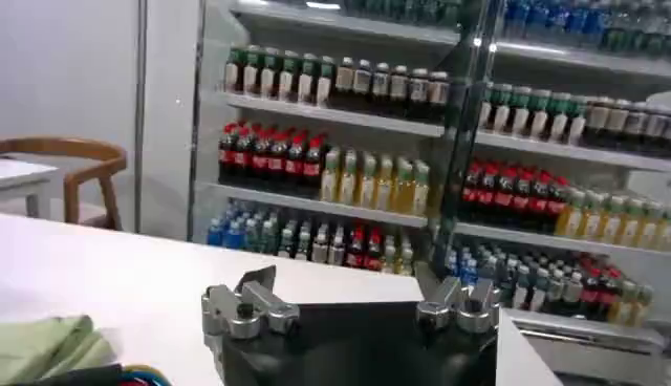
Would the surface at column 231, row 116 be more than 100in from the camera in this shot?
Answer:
No
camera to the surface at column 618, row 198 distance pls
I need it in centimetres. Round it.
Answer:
137cm
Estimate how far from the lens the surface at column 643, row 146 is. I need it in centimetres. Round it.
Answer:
134cm
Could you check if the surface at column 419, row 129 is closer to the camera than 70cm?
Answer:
No
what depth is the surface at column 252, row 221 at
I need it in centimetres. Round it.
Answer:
142cm
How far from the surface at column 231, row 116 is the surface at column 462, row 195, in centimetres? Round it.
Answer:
109cm
